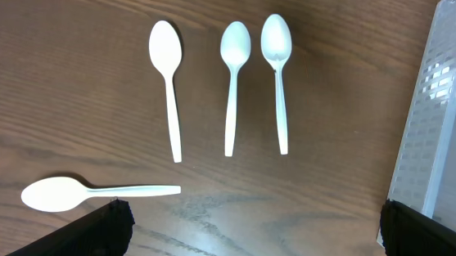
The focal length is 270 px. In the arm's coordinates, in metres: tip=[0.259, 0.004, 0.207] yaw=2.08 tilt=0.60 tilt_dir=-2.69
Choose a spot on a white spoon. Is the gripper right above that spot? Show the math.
White spoon: pixel (56, 194)
Where the gripper would land: (243, 177)
Gap right in the picture ≈ -0.214 m
Gap up in the picture ≈ -0.022 m
Picture right, in the arm's axes = (cos(yaw), sin(yaw)) = (cos(2.08), sin(2.08)) = (-0.487, 0.873)
Picture up, in the arm's axes = (-sin(yaw), cos(yaw)) = (-0.873, -0.487)
Move = gap right * picture right + gap up * picture up = -0.214 * (-0.487, 0.873) + (-0.022) * (-0.873, -0.487) = (0.123, -0.176) m
Target = tip + move = (0.259, 0.004) + (0.123, -0.176) = (0.382, -0.172) m
Length of the move = sqrt(0.123^2 + (-0.176)^2) = 0.215 m
Lined up (within 0.02 m)? 0.215 >= 0.02, so no
